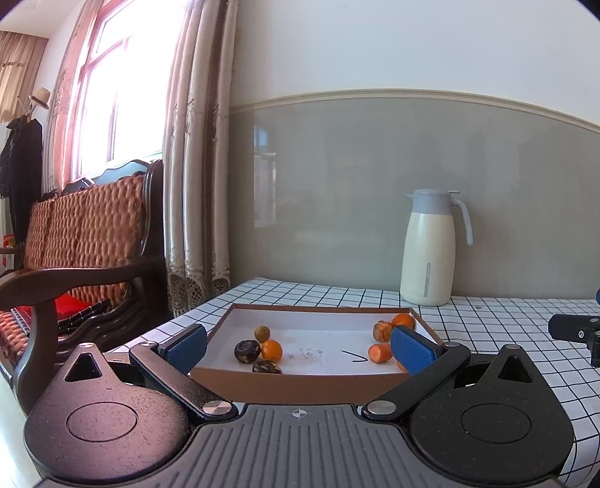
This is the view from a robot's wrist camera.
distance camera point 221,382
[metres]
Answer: 0.292 metres
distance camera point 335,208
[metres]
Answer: 0.779 metres
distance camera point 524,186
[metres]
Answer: 0.580 metres
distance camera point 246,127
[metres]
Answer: 0.829 metres
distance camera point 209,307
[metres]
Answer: 0.604 metres
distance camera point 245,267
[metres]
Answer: 0.903 metres
